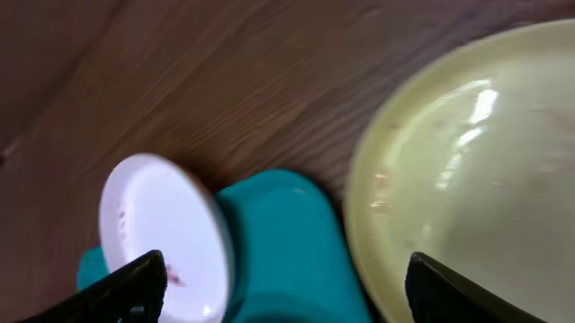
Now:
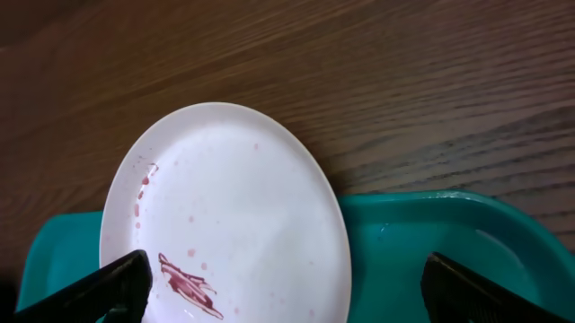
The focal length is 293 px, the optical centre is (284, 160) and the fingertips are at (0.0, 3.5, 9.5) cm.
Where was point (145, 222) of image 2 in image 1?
[130, 241]
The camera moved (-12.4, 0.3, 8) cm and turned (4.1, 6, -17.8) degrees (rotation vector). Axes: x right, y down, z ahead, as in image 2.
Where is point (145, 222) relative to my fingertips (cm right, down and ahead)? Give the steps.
Same point in image 1: (130, 241)
Lens distortion: small
Corrected for the turn = (130, 241) rotated by (-4.1, -6, 17.8) degrees = (63, 209)
Parallax in x = 63 - 145 = -82 px
Pixels from centre = 63 - 284 = -221 px
Depth = (focal length * move right - pixels from centre * move ahead) / parallax = (293 * (-12.4) - (-221) * 8) / (-82) = (-3633.2 - (-1768)) / (-82) = -1865.2 / (-82) = 22.7 cm
Right of the camera ≈ -10.9 cm
Down from the camera ≈ 4.9 cm
Offset = (right, down, depth) - fingertips = (-10.9, 4.9, 22.7) - (0.0, 3.5, 9.5) = (-10.9, 1.4, 13.2) cm
Is that point where the fingertips would close? no
